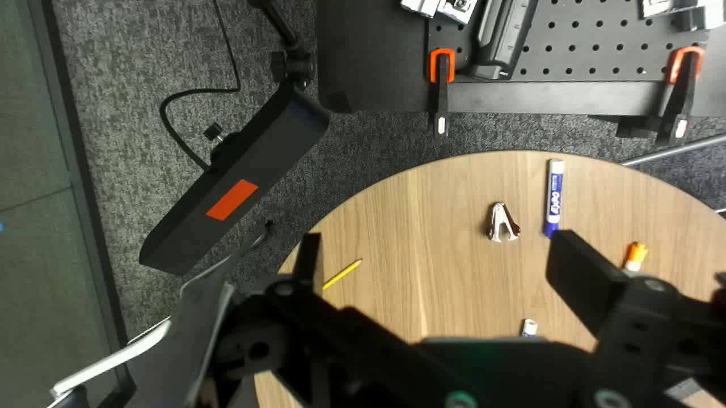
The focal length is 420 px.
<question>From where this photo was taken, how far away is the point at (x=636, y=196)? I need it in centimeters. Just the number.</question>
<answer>59.2</answer>
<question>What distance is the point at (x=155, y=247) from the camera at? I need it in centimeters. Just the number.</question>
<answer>29.6</answer>
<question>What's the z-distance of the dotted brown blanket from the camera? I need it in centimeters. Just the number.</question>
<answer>no dotted brown blanket in this image</answer>
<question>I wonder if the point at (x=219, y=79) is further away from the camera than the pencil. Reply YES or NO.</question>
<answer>YES</answer>
